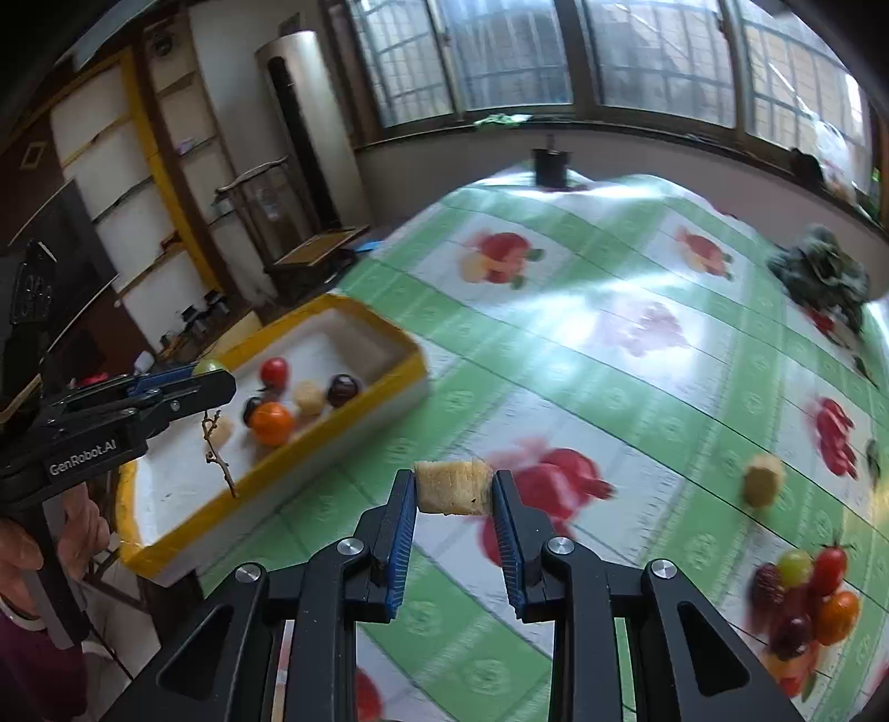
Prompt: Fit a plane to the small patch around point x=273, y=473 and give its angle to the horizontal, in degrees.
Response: 83°

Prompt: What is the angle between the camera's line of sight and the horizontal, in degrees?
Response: 41°

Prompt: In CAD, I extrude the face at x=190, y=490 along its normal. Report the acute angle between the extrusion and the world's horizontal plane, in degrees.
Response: 86°

